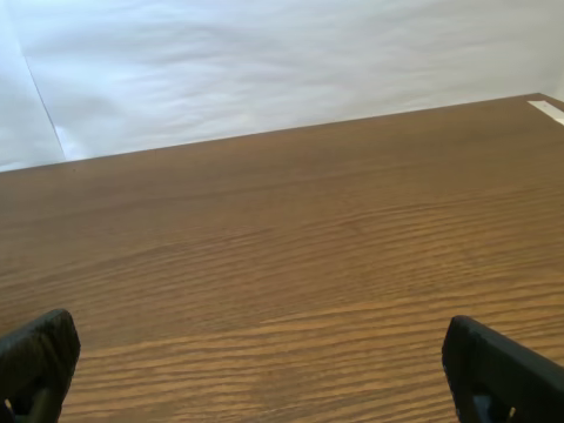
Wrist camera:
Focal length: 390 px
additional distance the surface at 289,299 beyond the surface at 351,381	0.065 m
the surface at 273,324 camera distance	0.306 m
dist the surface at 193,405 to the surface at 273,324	0.085 m
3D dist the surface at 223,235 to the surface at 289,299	0.116 m
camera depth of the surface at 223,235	0.408 m
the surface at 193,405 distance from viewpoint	0.252 m
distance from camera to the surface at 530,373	0.071 m
